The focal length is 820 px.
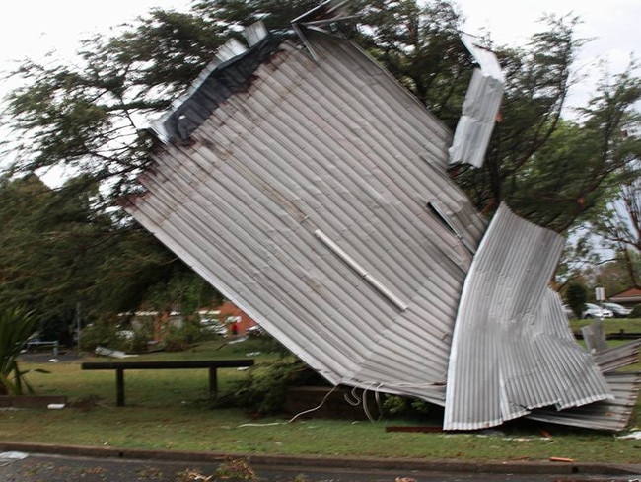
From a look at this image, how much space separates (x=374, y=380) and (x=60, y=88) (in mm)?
7783

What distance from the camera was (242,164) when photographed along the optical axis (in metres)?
11.8

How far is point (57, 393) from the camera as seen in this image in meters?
16.9

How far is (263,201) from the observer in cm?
1164

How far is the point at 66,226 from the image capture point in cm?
1542

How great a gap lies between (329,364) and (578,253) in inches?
909

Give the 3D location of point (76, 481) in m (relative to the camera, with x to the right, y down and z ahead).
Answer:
(-2.44, 2.40, 8.22)

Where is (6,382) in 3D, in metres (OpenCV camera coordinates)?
(-5.87, 2.65, 15.39)

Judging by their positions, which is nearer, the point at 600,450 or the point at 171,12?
the point at 600,450

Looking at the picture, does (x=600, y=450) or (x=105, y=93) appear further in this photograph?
(x=105, y=93)

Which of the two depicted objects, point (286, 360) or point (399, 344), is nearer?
point (399, 344)

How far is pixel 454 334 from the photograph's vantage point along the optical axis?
1123 cm

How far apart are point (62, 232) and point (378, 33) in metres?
6.73

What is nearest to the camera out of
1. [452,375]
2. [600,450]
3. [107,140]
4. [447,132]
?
[600,450]

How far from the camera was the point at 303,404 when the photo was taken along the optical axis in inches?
482

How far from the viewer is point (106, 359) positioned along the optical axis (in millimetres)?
26266

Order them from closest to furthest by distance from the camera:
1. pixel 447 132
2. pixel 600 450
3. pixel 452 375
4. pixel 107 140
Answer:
1. pixel 600 450
2. pixel 452 375
3. pixel 447 132
4. pixel 107 140

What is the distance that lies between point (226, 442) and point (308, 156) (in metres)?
4.29

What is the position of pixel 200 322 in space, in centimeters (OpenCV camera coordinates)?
(-322, 219, 2214)

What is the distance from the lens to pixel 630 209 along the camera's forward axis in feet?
112

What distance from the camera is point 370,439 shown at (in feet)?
32.2

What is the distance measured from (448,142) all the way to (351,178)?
1723 millimetres

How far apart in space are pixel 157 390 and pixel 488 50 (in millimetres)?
9721
